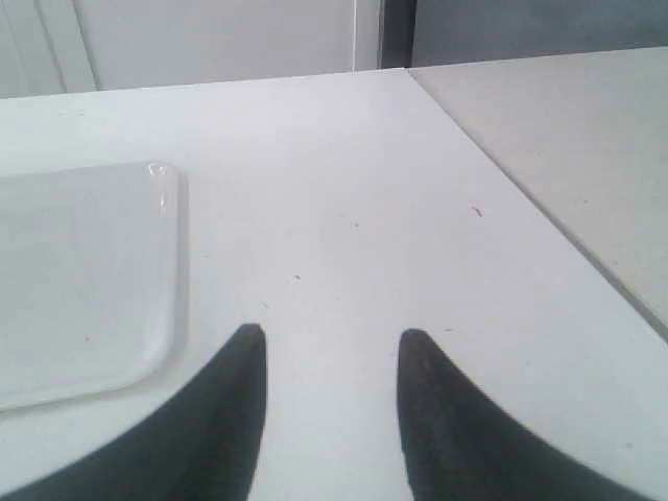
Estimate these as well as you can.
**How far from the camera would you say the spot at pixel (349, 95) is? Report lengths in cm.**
approximately 66.6 centimetres

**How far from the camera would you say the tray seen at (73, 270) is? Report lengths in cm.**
approximately 37.6 centimetres

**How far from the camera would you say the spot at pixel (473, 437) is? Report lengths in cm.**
approximately 7.5 centimetres

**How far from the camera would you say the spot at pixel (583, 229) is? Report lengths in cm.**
approximately 40.0 centimetres

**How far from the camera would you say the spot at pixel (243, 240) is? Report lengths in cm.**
approximately 41.0 centimetres

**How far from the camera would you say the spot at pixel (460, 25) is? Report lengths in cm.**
approximately 84.7 centimetres

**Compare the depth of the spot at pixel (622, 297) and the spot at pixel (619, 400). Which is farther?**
the spot at pixel (622, 297)

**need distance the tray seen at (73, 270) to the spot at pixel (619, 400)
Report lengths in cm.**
approximately 35.7 centimetres

